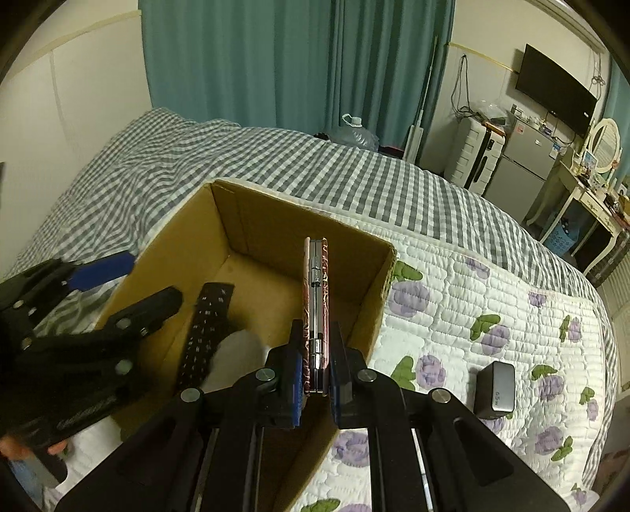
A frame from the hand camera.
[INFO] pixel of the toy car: not found
[INFO] the dark grey power adapter depth (from camera): 19.0 centimeters
[INFO] floral quilt position in the image: x=472, y=315
[INFO] pixel of the thin pink patterned case: x=315, y=307
[INFO] sensor-to-point at x=158, y=357 distance: 20.9 centimeters
[INFO] the point at x=413, y=298 depth estimate: 26.1 centimeters
